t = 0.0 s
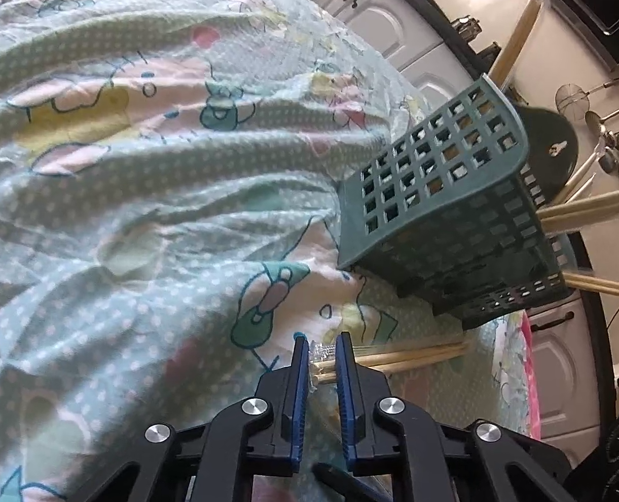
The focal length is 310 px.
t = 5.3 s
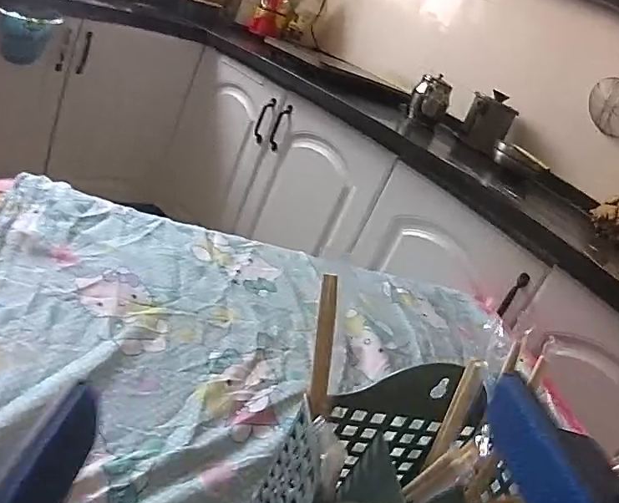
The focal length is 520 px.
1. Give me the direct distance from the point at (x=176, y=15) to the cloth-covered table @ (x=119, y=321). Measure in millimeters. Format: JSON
{"answer_mm": 1411}
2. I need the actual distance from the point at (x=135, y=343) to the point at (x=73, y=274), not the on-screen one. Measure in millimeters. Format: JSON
{"answer_mm": 114}
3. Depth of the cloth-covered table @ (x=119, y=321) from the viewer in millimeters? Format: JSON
{"answer_mm": 462}
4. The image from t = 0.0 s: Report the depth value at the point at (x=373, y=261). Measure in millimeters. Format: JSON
{"answer_mm": 176}
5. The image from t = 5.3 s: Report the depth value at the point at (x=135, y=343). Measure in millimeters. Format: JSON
{"answer_mm": 444}
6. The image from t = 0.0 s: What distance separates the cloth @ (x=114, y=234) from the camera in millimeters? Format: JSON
{"answer_mm": 99}
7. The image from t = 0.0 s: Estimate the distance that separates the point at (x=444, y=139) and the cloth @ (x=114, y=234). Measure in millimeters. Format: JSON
{"answer_mm": 163}
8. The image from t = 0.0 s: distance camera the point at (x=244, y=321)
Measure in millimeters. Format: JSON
{"answer_mm": 115}
